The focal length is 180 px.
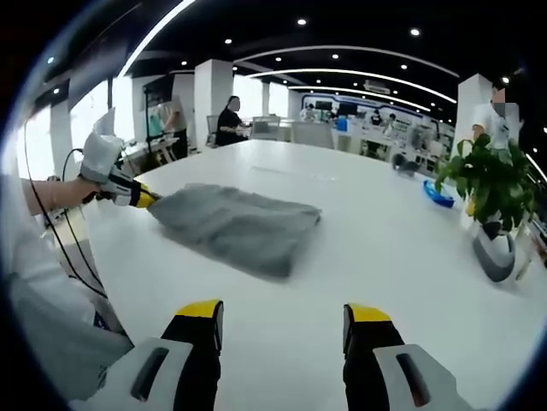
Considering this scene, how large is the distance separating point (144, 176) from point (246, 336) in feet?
2.467

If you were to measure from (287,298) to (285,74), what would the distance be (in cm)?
606.2

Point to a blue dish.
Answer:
(438, 197)

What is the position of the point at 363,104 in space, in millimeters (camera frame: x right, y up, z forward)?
(2910, 3976, 4881)

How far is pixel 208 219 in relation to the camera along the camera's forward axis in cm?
29.7

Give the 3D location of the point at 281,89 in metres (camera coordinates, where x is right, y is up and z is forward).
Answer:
(0.056, 4.396, 5.038)

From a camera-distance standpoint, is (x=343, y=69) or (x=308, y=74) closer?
(x=343, y=69)

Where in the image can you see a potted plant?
(488, 184)

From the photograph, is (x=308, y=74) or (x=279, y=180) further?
(x=308, y=74)

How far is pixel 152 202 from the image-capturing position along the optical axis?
296mm

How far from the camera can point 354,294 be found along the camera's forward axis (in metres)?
0.201

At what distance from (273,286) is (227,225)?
5.03 inches

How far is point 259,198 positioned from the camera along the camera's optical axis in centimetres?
39.8

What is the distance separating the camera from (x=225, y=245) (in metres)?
0.261

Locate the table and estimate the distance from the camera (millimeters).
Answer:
(375, 248), 275 millimeters

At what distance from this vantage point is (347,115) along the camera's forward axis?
4419mm

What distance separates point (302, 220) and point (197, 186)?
263 mm

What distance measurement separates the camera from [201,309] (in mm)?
85

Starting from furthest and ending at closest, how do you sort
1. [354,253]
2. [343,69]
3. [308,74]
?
[308,74]
[343,69]
[354,253]

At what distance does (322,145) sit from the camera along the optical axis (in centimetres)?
164.2
